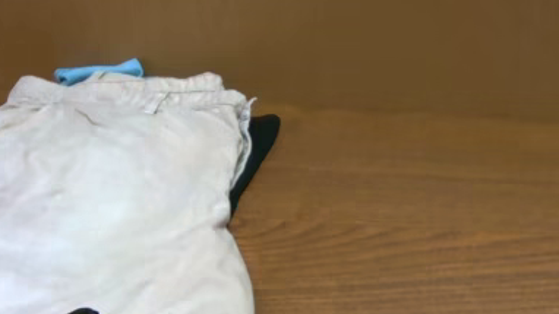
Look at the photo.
Compare the depth of point <123, 37> and point <373, 253>; which is closer to the camera?
point <373, 253>

So how far away from us is point <354, 8> in this picture? I need it in mm.
549

how far is it point <373, 253> to point <357, 157>
I need it in mm.
157

i need the depth for point <185, 311>
I need it in mm.
277

